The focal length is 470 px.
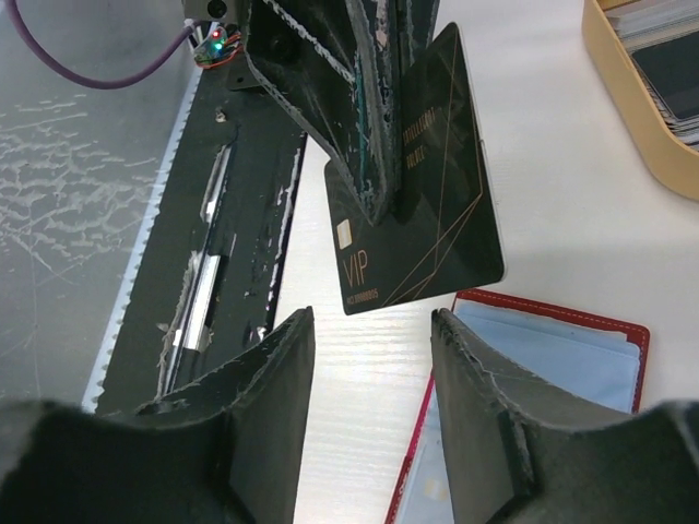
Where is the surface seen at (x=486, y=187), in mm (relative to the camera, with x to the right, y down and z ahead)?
(27, -15, 91)

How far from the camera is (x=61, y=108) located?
0.494m

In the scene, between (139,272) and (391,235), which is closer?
(391,235)

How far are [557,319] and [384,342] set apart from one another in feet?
0.322

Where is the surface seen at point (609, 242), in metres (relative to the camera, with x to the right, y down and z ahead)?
(0.151, -0.011, 0.264)

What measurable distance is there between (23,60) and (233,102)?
32.4 cm

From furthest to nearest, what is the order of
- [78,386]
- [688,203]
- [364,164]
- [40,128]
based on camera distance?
1. [40,128]
2. [78,386]
3. [688,203]
4. [364,164]

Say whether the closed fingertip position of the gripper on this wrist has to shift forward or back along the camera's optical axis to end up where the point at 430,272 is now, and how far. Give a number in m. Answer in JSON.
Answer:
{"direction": "back", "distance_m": 0.040}

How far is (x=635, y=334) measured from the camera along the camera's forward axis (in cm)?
23.6

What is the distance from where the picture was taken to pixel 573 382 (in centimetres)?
23.0

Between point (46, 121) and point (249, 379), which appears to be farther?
point (46, 121)

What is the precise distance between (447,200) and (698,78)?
24.5cm

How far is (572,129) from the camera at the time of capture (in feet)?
0.997

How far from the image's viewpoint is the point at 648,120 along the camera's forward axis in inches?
9.98

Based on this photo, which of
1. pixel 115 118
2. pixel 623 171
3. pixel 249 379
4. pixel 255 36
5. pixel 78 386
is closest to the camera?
pixel 249 379

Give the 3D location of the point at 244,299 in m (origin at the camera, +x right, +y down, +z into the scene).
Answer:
(-0.071, 0.026, 0.325)

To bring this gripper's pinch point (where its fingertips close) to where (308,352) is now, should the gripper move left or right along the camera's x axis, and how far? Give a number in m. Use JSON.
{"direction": "left", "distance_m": 0.018}

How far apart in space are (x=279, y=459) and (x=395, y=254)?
2.29 inches

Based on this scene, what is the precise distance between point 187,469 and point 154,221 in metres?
0.361

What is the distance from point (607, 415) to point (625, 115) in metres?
0.283

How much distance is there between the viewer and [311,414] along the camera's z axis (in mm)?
276

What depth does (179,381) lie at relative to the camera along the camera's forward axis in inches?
12.25

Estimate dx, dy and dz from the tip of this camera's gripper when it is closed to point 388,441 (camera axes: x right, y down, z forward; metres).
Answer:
(0.014, 0.081, 0.106)

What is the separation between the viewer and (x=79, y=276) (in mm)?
380

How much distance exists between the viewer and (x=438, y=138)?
10.3cm

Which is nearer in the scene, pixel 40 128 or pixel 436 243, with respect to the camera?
pixel 436 243

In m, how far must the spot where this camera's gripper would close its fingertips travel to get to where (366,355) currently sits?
0.138
